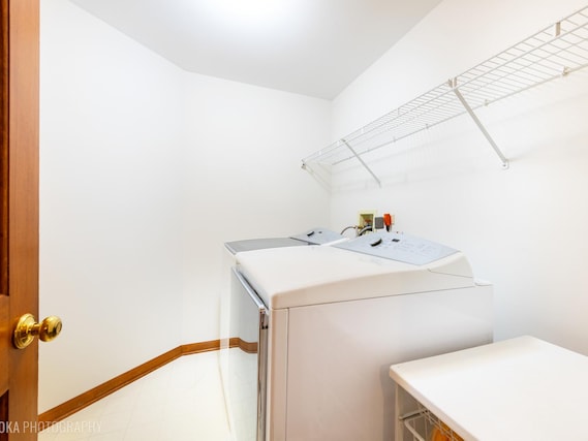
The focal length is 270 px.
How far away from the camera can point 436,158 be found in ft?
4.84

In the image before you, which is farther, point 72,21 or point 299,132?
point 299,132

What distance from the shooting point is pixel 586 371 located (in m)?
0.70

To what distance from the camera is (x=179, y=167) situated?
7.89 ft

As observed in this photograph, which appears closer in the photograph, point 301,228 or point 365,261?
point 365,261

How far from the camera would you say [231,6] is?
5.24ft

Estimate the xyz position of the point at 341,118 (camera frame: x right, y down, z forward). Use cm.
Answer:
(48, -102, 263)

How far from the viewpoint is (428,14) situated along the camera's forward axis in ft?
5.02

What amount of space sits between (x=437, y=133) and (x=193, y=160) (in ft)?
6.46

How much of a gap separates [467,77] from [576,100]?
0.48 m

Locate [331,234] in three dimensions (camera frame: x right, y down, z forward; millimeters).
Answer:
(268, 102, 1873)

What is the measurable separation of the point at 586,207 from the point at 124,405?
2.66 meters

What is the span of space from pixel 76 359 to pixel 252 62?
2.47 meters

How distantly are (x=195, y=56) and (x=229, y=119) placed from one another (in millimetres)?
547

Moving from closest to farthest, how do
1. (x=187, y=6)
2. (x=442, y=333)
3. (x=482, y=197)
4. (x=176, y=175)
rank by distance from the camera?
(x=442, y=333), (x=482, y=197), (x=187, y=6), (x=176, y=175)

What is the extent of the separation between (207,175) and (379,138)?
1.54 metres

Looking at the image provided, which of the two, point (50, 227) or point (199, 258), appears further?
point (199, 258)

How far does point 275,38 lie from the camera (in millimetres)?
1870

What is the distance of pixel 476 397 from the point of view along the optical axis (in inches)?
24.8

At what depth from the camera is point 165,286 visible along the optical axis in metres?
2.32

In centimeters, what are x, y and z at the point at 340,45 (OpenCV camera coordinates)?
(34, -125, 190)

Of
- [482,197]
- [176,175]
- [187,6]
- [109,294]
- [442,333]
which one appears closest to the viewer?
[442,333]

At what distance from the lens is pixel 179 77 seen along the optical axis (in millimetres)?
2380
